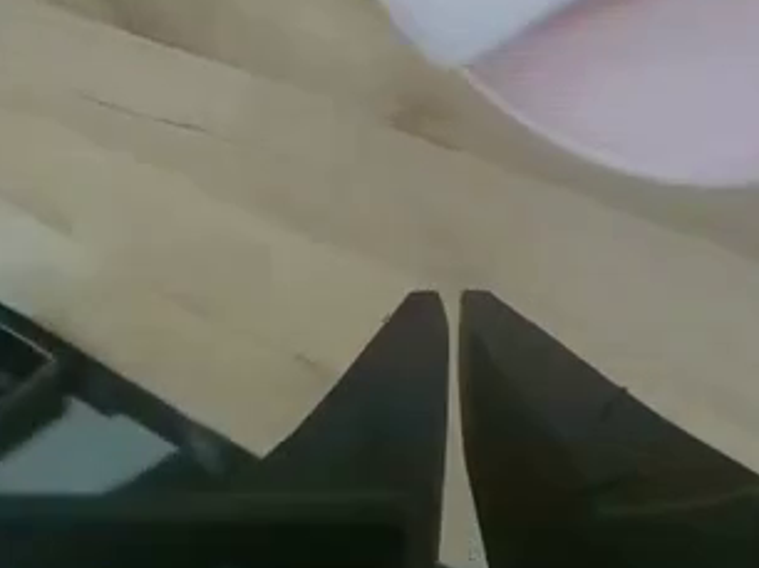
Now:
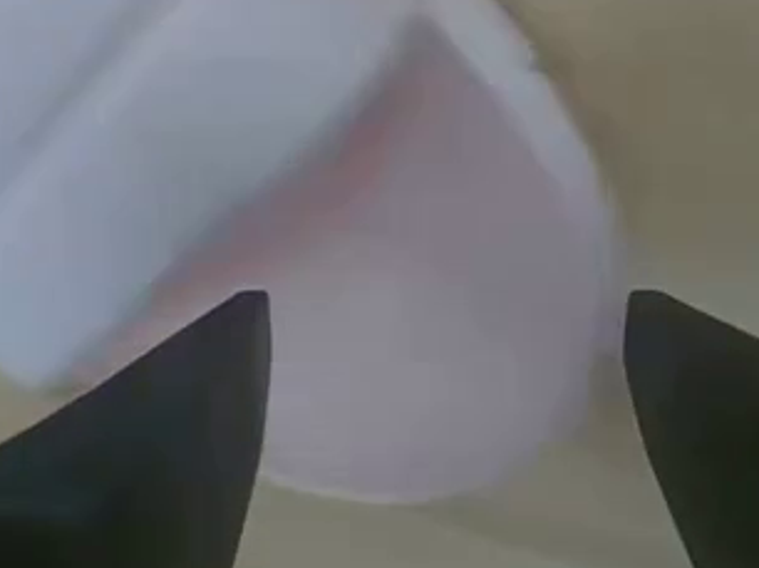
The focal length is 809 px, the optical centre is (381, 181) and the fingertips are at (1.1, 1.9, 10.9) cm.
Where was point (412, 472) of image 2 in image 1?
[706, 157]
